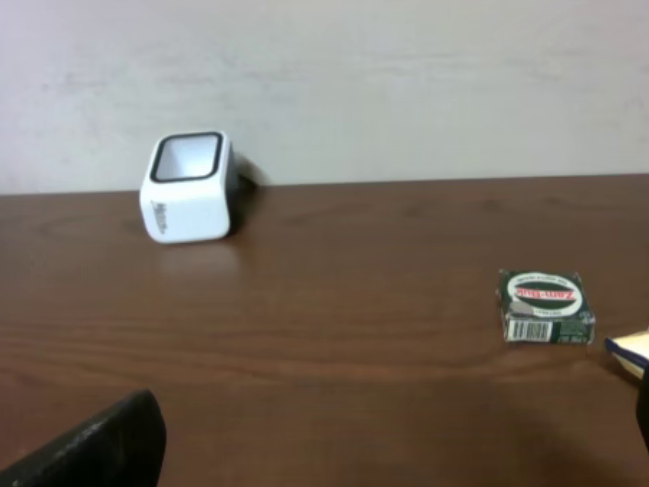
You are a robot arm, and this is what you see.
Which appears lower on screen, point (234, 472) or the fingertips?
In the shot, point (234, 472) appears lower than the fingertips.
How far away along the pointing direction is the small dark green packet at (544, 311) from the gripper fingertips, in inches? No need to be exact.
9 in along the approach axis.
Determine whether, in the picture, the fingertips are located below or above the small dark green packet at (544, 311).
In the picture, the fingertips are below the small dark green packet at (544, 311).
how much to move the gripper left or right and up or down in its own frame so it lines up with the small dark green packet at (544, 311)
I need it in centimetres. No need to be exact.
Move 12 cm to the right and 11 cm down.
